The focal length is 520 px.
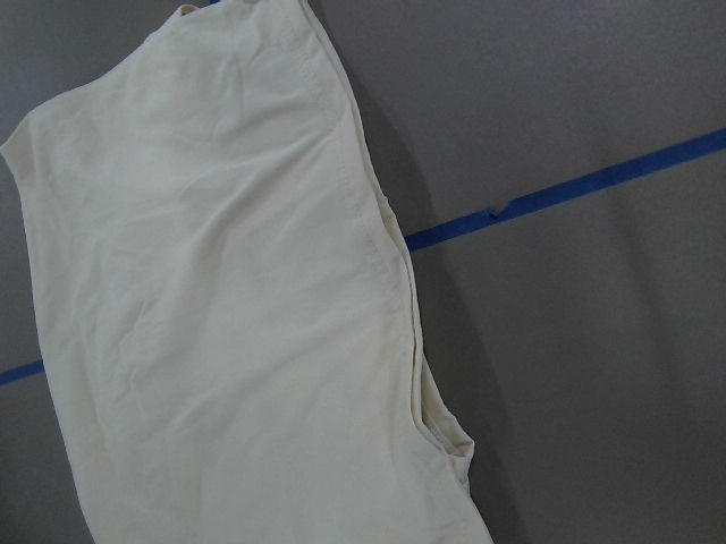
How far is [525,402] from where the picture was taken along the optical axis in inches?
11.56

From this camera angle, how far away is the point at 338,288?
0.32 m

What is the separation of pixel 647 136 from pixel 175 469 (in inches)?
14.29

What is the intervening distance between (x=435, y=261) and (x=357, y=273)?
4.7 centimetres

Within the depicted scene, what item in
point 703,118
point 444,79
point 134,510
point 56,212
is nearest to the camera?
point 703,118

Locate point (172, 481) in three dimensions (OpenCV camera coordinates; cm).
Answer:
(-13.5, 14.9, 37.0)

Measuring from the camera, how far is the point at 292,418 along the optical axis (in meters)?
0.34

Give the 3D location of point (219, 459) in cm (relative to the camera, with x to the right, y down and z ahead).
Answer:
(-9.9, 12.9, 35.7)

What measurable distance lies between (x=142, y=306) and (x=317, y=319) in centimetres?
14.0

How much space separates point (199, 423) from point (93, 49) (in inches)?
11.47

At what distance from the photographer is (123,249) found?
38.0 cm

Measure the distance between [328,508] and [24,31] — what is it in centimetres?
43.6

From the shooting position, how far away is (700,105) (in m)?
0.26

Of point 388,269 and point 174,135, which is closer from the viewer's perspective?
point 388,269

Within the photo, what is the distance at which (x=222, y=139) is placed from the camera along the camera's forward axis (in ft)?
1.13

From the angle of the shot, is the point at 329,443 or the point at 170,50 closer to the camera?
the point at 329,443

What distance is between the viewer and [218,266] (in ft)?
1.16

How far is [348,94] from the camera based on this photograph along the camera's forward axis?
0.32m

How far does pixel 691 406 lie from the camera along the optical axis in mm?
266

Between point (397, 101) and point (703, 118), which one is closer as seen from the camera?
point (703, 118)

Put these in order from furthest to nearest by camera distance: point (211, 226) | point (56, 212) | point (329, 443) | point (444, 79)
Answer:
point (56, 212) > point (211, 226) > point (329, 443) > point (444, 79)

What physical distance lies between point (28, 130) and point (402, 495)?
379 millimetres

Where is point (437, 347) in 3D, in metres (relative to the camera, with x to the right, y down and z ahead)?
(0.043, 0.046, 0.310)
